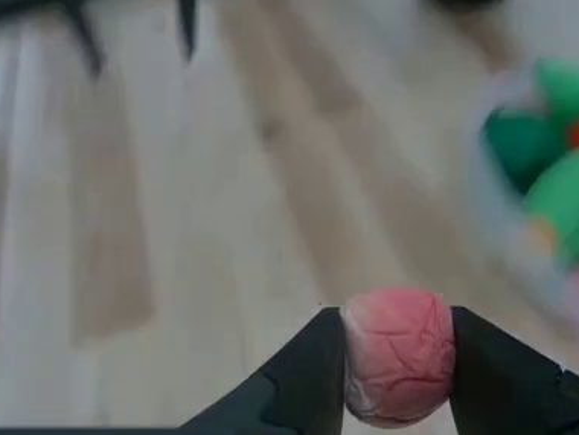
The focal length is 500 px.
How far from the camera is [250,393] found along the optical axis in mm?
67

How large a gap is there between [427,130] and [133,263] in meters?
0.21

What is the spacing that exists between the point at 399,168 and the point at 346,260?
0.08 m

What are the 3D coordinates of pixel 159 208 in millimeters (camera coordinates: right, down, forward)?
(-82, -6, 331)

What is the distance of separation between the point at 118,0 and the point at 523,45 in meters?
0.39

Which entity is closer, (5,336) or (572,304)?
(572,304)

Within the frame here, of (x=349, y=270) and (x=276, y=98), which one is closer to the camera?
(x=349, y=270)

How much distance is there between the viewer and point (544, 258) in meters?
0.21

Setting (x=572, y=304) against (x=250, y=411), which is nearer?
(x=250, y=411)

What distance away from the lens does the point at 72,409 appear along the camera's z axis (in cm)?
25.4

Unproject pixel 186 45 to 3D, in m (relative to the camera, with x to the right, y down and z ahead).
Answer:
(-0.053, -0.090, 0.271)

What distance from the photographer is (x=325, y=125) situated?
1.155ft

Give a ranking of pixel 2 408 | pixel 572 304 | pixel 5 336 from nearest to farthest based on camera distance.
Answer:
pixel 572 304 → pixel 2 408 → pixel 5 336

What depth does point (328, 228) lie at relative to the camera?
0.29 metres

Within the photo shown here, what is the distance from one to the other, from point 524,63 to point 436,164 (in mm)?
124

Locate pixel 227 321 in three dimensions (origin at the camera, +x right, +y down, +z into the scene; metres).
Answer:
(-0.032, 0.056, 0.268)

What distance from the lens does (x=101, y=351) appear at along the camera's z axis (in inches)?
10.71

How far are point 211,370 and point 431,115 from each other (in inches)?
8.67

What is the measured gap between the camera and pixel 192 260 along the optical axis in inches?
11.78

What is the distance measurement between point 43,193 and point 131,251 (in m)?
0.09

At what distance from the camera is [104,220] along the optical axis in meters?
0.33

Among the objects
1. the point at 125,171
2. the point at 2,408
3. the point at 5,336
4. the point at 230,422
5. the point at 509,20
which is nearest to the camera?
the point at 230,422

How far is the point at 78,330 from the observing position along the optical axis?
0.930ft
